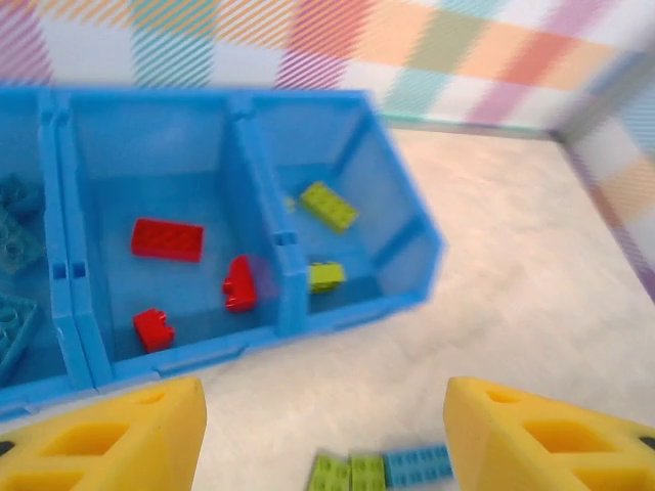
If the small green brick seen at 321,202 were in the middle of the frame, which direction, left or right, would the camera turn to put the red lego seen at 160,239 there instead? left
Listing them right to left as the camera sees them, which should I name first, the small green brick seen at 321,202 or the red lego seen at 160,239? the small green brick
